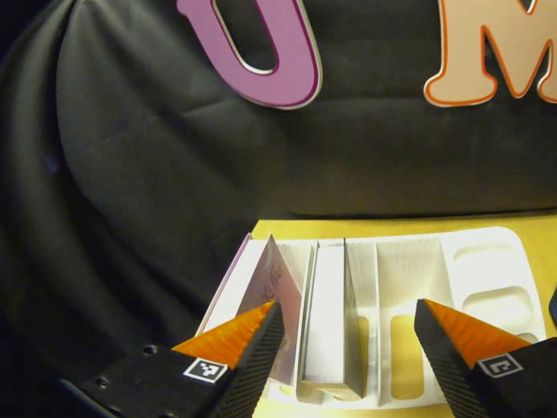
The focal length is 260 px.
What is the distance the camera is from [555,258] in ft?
0.89

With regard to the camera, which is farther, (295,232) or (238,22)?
(295,232)

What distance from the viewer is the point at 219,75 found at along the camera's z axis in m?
0.37

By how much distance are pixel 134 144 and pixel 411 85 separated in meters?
0.54

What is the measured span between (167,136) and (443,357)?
56.6 centimetres

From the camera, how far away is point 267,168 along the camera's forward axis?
0.49 metres

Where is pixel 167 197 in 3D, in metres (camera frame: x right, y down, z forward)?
(-0.267, -0.026, 0.576)

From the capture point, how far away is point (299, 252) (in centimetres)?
33.3

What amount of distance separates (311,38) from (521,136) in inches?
14.68

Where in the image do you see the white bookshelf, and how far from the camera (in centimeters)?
[476, 267], 21.3 centimeters

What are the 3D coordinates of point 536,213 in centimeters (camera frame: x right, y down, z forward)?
(57.8, 2.2, 36.7)

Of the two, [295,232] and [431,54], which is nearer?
[431,54]

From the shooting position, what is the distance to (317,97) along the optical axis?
0.34m

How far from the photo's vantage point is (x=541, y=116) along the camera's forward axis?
21.7cm

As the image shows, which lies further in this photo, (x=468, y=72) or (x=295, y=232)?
(x=295, y=232)

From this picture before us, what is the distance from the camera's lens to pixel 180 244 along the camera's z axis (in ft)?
2.13

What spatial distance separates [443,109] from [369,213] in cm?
28.5

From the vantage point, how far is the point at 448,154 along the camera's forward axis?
0.34 metres
